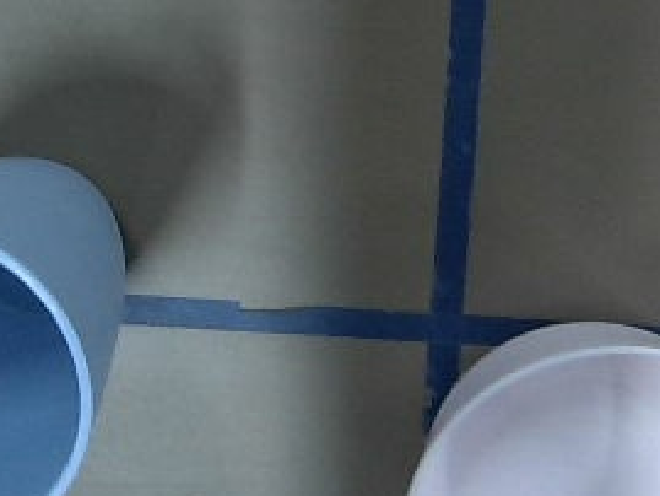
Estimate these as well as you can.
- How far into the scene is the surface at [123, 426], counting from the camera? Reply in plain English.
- From where the picture was taken, the surface at [123, 426] is about 37.0cm away.
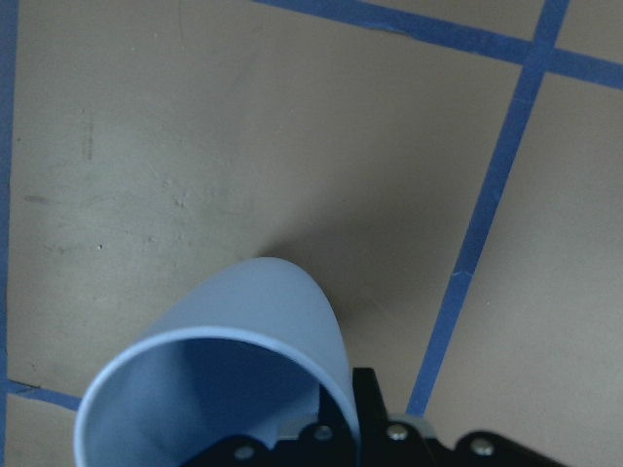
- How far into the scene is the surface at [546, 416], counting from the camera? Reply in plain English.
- From where the picture was taken, the surface at [546, 416] is about 23.9cm away.
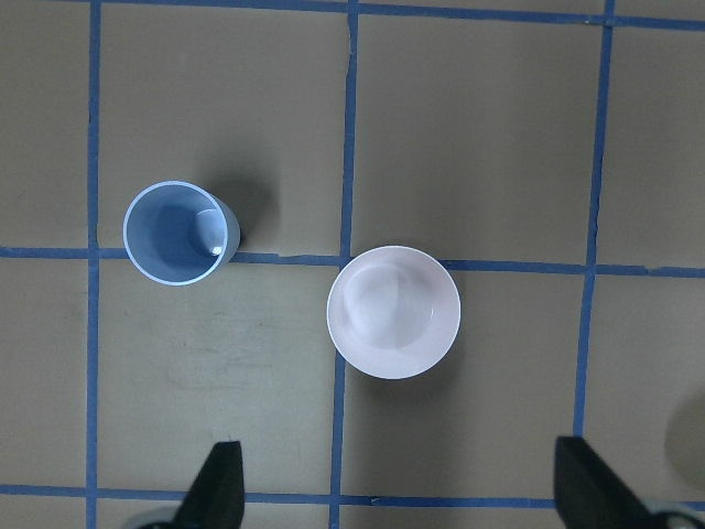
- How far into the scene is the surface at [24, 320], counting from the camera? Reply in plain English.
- From where the picture was taken, the surface at [24, 320] is about 48.9cm away.
